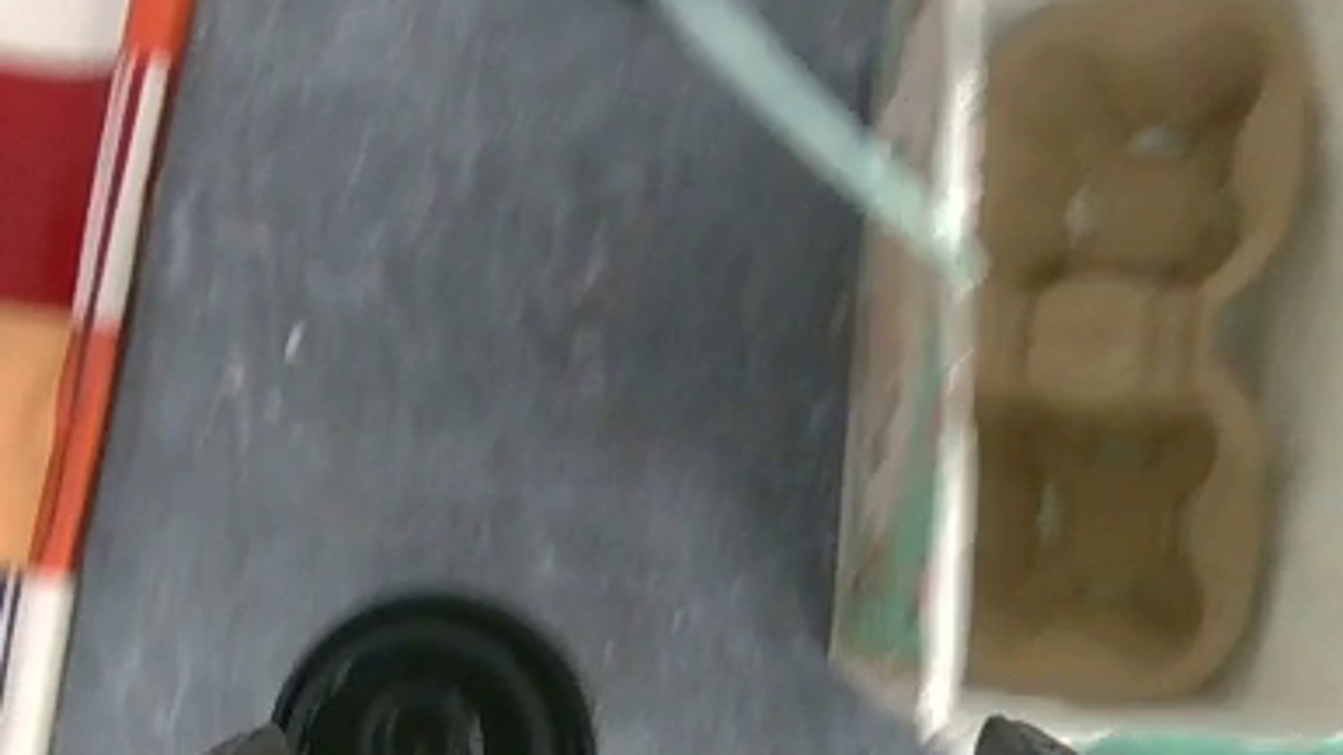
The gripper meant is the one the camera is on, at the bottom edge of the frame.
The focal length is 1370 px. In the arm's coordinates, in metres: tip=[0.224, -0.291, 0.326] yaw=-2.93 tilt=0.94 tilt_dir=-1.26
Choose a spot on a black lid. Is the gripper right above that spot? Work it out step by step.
Black lid: pixel (436, 718)
Spot straight below the gripper: (775, 684)
Gap right in the image: about -0.081 m
Gap up in the image: about -0.006 m
Image right, in the arm's axes = (cos(yaw), sin(yaw)) = (cos(-2.93), sin(-2.93)) = (-0.978, -0.210)
Image up, in the arm's axes = (-sin(yaw), cos(yaw)) = (0.210, -0.978)
Move = gap right * image right + gap up * image up = -0.081 * (-0.978, -0.210) + (-0.006) * (0.210, -0.978) = (0.078, 0.023) m
New position = tip + move = (0.224, -0.291) + (0.078, 0.023) = (0.302, -0.268) m
Length of the move = sqrt(0.078^2 + 0.023^2) = 0.081 m
Lined up (within 0.02 m)? 0.081 >= 0.02, so no
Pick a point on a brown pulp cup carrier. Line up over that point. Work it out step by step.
Brown pulp cup carrier: pixel (1149, 154)
Spot straight below the gripper: (775, 684)
Gap right in the image: about 0.124 m
Gap up in the image: about 0.171 m
Image right, in the arm's axes = (cos(yaw), sin(yaw)) = (cos(-2.93), sin(-2.93)) = (-0.978, -0.210)
Image up, in the arm's axes = (-sin(yaw), cos(yaw)) = (0.210, -0.978)
Move = gap right * image right + gap up * image up = 0.124 * (-0.978, -0.210) + 0.171 * (0.210, -0.978) = (-0.085, -0.193) m
New position = tip + move = (0.224, -0.291) + (-0.085, -0.193) = (0.139, -0.484) m
Length of the move = sqrt((-0.085)^2 + (-0.193)^2) = 0.211 m
Lined up before the move (within 0.02 m)? 0.211 >= 0.02, so no
